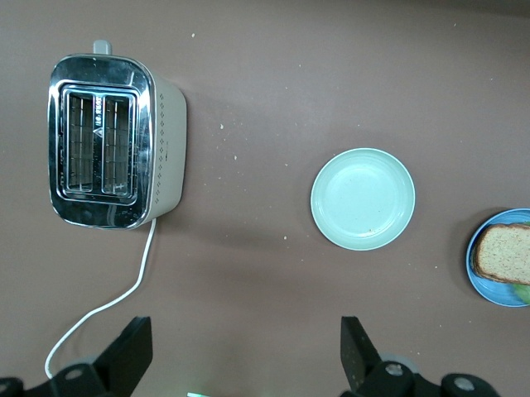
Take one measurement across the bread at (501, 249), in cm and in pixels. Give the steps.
Real size ≈ 10.9 cm
Endpoints: (501, 224), (501, 281)
Apparent size = 281 − 224 = 57 px
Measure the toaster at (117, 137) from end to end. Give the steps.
Real size ≈ 24.0 cm
Endpoints: (117, 56), (117, 227)
Apparent size = 227 − 56 = 171 px
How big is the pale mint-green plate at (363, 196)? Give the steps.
Real size ≈ 19.7 cm
Endpoints: (310, 199), (414, 199)
Apparent size = 414 − 310 = 104 px
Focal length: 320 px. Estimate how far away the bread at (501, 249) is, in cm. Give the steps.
Depth = focal length × real size / apparent size = 320 × 10.9 / 57 = 61.2 cm
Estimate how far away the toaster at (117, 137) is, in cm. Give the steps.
Depth = focal length × real size / apparent size = 320 × 24.0 / 171 = 44.9 cm
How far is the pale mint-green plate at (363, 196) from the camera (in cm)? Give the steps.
Depth = focal length × real size / apparent size = 320 × 19.7 / 104 = 60.6 cm
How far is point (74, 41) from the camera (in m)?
0.61
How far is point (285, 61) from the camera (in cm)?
60.0
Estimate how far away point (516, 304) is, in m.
0.64
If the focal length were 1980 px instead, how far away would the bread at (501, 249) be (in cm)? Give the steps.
Depth = focal length × real size / apparent size = 1980 × 10.9 / 57 = 378.6 cm
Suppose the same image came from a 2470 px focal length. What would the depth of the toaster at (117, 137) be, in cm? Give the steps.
Depth = focal length × real size / apparent size = 2470 × 24.0 / 171 = 346.7 cm
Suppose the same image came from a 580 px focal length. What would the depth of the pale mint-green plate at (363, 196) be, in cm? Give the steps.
Depth = focal length × real size / apparent size = 580 × 19.7 / 104 = 109.9 cm
